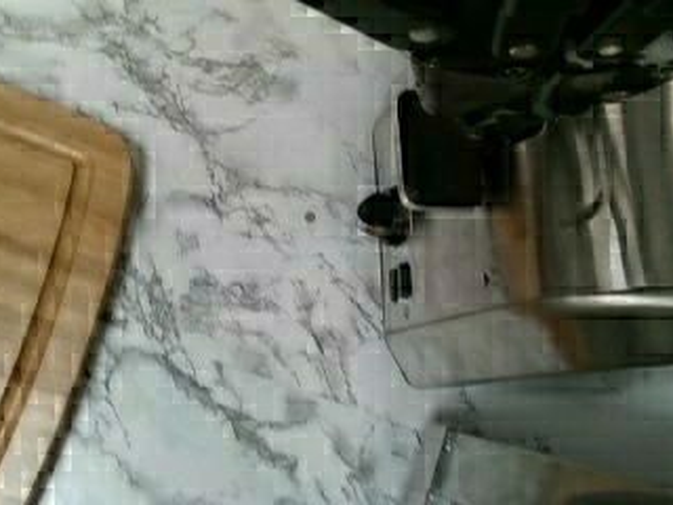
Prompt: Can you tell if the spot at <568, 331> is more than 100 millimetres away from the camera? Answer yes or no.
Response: yes

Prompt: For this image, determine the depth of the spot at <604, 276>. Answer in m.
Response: Roughly 0.18 metres.

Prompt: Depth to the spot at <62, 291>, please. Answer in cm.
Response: I'd estimate 30 centimetres.

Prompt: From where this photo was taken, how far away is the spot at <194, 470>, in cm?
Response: Depth: 32 centimetres.

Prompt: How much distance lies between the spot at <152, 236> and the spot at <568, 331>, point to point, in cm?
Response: ~22 centimetres

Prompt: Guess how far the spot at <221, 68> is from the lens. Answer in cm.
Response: Roughly 35 centimetres from the viewpoint.

